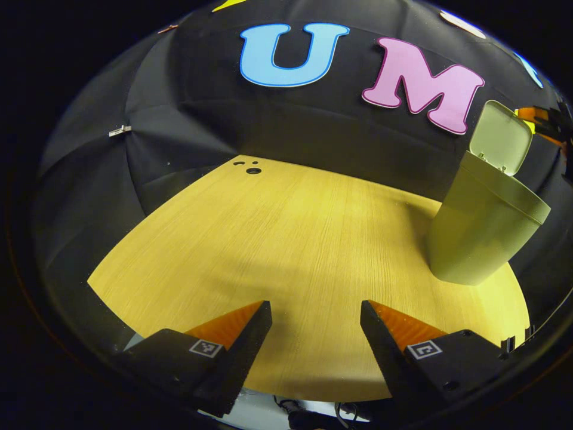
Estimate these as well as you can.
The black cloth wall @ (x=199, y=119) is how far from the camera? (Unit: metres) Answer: 0.602 m.
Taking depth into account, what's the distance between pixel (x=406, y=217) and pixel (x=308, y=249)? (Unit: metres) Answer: 0.351 m.
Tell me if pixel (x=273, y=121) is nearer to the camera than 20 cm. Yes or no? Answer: No.
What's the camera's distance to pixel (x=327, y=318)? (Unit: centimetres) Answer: 24.7 cm.
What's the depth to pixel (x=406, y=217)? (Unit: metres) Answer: 0.499 m.
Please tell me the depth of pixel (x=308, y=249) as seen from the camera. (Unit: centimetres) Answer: 37.1 cm.
